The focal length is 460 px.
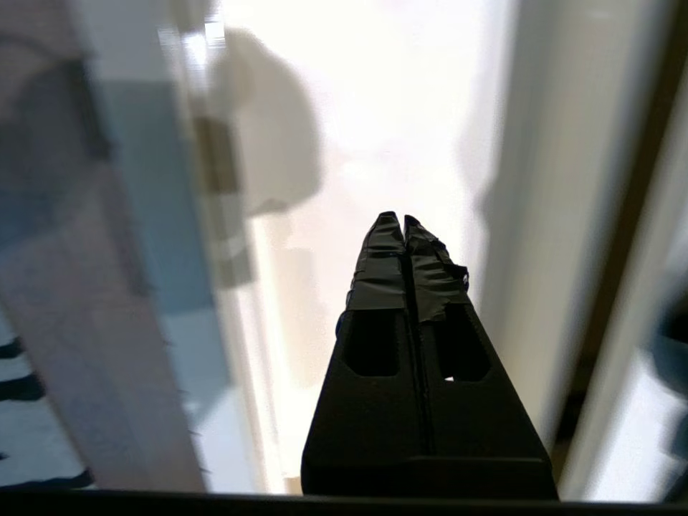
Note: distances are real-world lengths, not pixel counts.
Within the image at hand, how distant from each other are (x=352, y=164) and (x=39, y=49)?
37.8 centimetres

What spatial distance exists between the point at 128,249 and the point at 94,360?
163 mm

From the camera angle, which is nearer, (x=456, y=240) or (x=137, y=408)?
(x=456, y=240)

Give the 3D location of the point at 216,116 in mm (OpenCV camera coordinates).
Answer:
(-61, -68, 222)

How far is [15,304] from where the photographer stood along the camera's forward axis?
54.6 centimetres

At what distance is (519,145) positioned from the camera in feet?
0.857

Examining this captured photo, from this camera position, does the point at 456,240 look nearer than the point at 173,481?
Yes

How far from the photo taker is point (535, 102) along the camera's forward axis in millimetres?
239

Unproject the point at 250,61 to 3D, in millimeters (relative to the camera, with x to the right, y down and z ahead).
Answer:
(-43, -91, 213)

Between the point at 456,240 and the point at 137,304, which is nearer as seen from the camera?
the point at 456,240

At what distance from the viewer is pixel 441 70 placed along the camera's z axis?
23.2 cm

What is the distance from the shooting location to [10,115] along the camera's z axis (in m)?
0.459

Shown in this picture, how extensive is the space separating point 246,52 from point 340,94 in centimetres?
4.8

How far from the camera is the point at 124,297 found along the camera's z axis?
0.580 meters

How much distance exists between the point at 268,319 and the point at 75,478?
60.7cm

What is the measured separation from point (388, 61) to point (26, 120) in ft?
1.365

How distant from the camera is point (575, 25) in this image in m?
0.205

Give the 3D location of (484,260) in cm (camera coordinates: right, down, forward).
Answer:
(9.4, 0.2, 30.5)

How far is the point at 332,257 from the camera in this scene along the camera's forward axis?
282 mm

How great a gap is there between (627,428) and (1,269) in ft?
2.002

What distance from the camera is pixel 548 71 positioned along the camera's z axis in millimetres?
225
